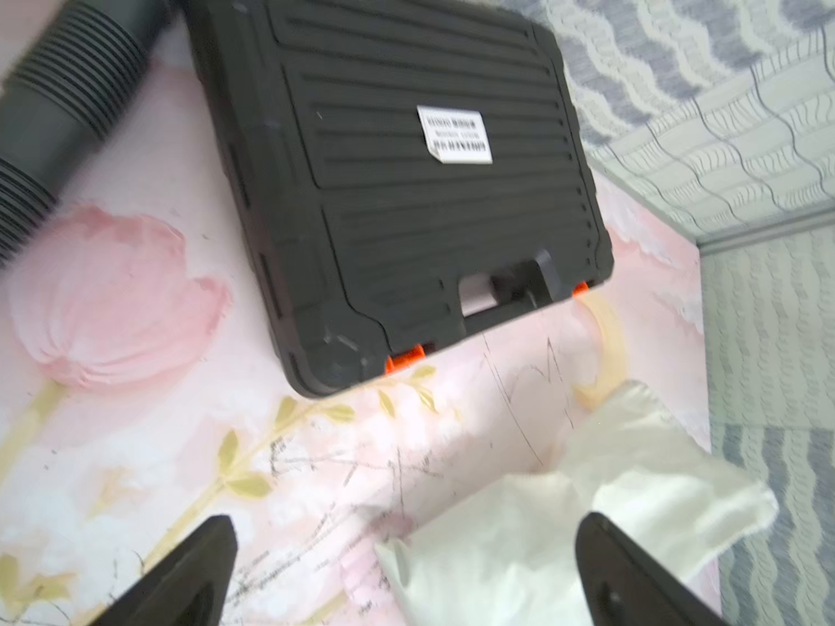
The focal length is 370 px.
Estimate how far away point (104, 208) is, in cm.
23.6
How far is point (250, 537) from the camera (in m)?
0.256
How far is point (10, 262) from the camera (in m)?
0.210
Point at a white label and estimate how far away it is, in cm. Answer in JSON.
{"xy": [454, 130], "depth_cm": 30.4}
